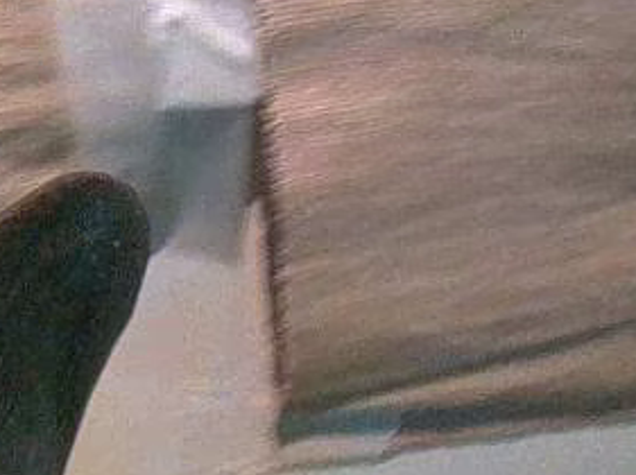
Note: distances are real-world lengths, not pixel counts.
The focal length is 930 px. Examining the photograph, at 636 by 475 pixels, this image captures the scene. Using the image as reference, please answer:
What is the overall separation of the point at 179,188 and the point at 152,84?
36 mm

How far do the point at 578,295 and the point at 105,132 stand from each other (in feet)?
0.496

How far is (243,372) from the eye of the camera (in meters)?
0.303

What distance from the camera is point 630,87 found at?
0.781 feet

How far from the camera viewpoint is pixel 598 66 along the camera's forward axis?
23.2 centimetres

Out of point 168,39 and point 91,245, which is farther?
point 168,39

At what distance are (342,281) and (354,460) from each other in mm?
116

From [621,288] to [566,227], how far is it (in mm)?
38

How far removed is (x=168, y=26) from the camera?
20.4cm

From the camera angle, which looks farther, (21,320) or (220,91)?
(220,91)

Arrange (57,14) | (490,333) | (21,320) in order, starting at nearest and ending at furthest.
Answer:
(21,320), (57,14), (490,333)

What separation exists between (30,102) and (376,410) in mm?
167

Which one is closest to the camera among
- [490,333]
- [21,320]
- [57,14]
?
[21,320]

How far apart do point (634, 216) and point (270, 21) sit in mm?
127

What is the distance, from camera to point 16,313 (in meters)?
0.074

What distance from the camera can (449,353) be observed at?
28.3 centimetres

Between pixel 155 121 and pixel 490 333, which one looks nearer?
pixel 155 121

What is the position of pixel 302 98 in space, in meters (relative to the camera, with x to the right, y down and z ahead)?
(-0.004, -0.033, 0.216)

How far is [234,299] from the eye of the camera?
28.5 centimetres

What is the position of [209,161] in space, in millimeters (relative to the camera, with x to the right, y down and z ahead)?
(-27, -19, 234)

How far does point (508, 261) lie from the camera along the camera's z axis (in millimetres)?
263

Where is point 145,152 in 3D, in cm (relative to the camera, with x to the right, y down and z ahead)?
(-4.1, -2.1, 22.4)

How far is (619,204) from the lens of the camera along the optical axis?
26.2cm
